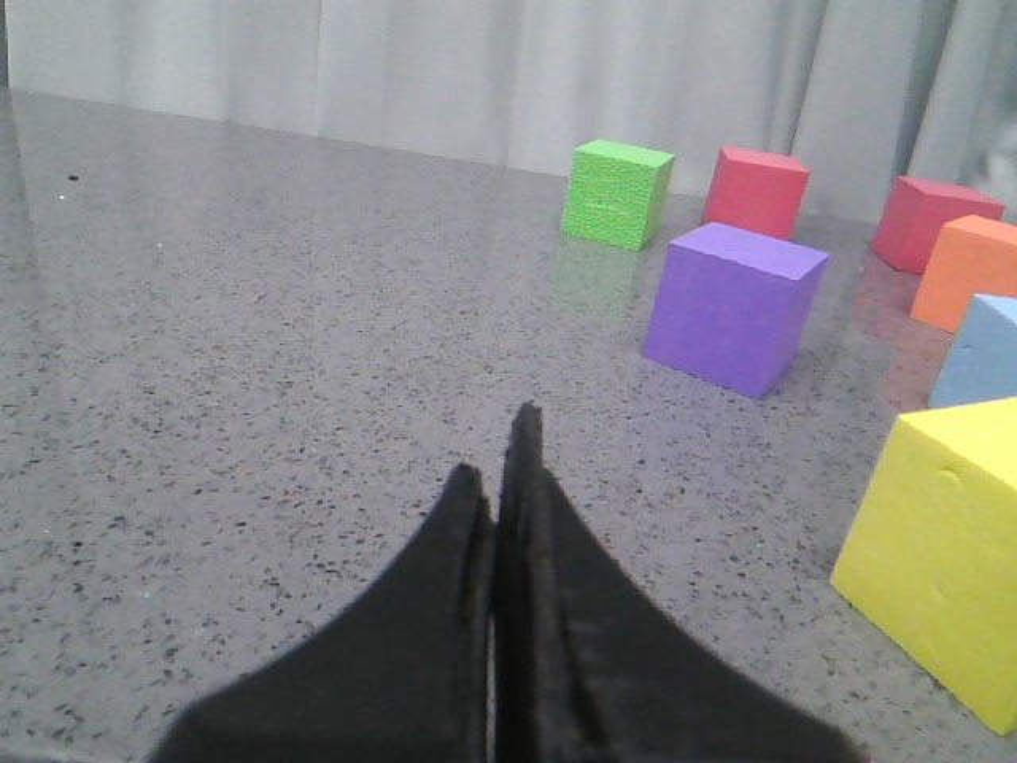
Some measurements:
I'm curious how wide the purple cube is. 3 inches
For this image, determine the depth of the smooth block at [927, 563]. 9 inches
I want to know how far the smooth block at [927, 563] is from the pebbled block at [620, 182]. 14 inches
